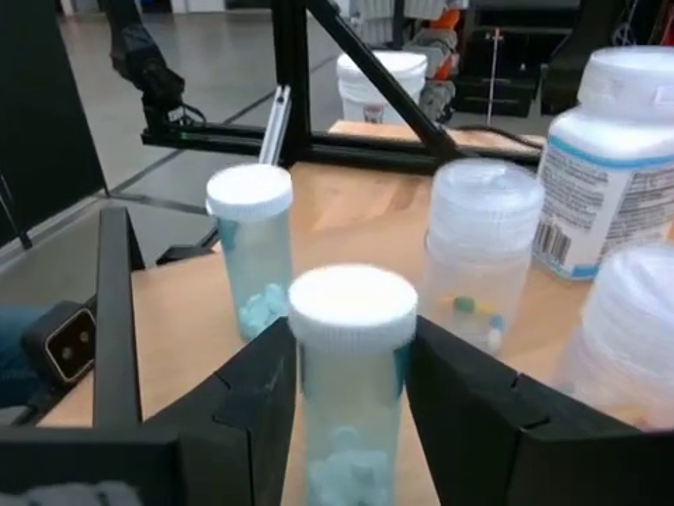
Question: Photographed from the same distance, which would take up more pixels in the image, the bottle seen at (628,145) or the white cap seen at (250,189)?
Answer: The bottle.

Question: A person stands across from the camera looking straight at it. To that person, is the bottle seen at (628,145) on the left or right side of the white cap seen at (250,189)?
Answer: Left.

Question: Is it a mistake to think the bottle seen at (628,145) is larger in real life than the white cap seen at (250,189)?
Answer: No.

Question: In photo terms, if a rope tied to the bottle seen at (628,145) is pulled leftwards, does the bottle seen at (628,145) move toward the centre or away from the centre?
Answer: Toward the centre.

